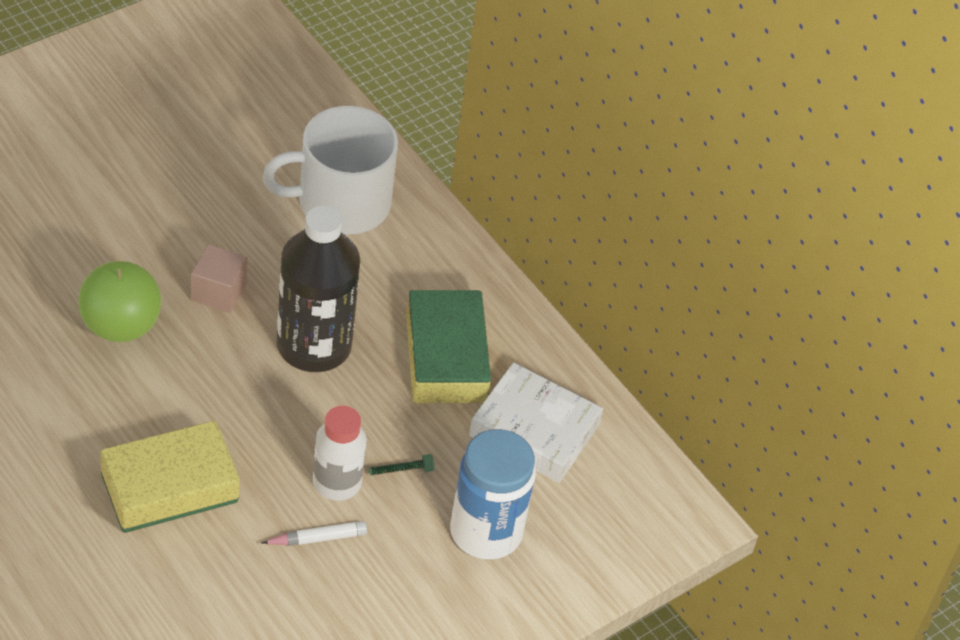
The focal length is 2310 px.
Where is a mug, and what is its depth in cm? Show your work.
Position in the image: (348, 153)
Edges: (303, 138), (391, 197)
Size in pixels = √((391 - 303)² + (197 - 138)²) = 106 px
True size ≈ 9.7 cm
Depth = focal length × true size / size in pixels = 2310 × 9.7 / 106 = 211.4 cm
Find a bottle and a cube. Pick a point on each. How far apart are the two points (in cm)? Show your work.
Bottle: at (339, 454), depth ≈ 191.8 cm
Cube: at (219, 278), depth ≈ 205.5 cm
Difference across the image ≈ 18.8 cm
Depth difference = 205.5 - 191.8 = 13.7 cm
Distance = √(difference across the image² + depth difference²) = √(18.8² + 13.7²) = 23.3 cm
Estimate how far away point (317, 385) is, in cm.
204.1
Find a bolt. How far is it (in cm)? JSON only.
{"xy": [405, 466], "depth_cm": 198.3}
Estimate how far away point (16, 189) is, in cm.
214.7
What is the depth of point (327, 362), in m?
2.042
